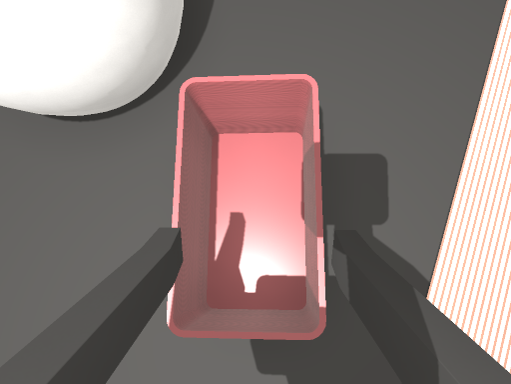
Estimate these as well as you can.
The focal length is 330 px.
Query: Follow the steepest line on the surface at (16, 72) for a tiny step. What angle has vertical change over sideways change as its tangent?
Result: 88°
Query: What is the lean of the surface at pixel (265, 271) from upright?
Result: 90°
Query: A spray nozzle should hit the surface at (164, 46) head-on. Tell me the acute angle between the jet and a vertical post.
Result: 74°
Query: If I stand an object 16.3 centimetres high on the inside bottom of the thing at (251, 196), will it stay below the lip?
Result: no
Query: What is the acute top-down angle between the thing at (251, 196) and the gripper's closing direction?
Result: 90°
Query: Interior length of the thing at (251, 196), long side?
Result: 13.0 centimetres
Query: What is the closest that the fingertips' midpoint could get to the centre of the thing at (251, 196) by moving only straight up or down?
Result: 2.8 centimetres
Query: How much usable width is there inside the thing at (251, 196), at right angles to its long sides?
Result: 7.0 centimetres
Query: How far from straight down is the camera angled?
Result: 12°
